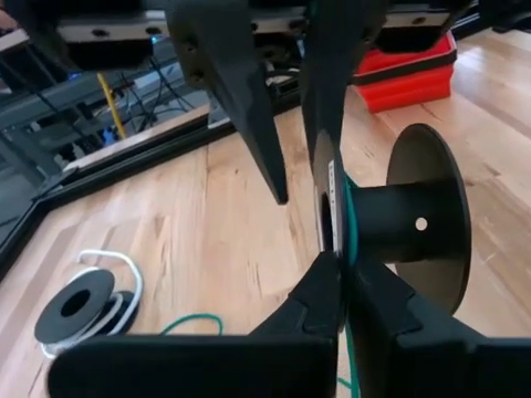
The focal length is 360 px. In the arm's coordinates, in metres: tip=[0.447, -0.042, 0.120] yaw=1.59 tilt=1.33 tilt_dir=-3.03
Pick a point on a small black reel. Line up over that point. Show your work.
Small black reel: pixel (413, 219)
Going straight down, the gripper lands at: (344, 264)
Offset right in the picture ≈ 0.024 m
Offset up in the picture ≈ 0.014 m
Picture right, in the arm's axes = (cos(yaw), sin(yaw)) = (cos(1.59), sin(1.59)) = (-0.019, 1.000)
Picture up, in the arm's axes = (-sin(yaw), cos(yaw)) = (-1.000, -0.019)
Move = offset right × picture right + offset up × picture up = 0.024 × (-0.019, 1.000) + 0.014 × (-1.000, -0.019) = (-0.014, 0.024) m
New position = tip + move = (0.447, -0.042) + (-0.014, 0.024) = (0.433, -0.018) m
Distance to move = √((-0.014)² + 0.024²) = 0.028 m
Lined up to begin with (within 0.02 m)? 0.028 ≥ 0.02, so no
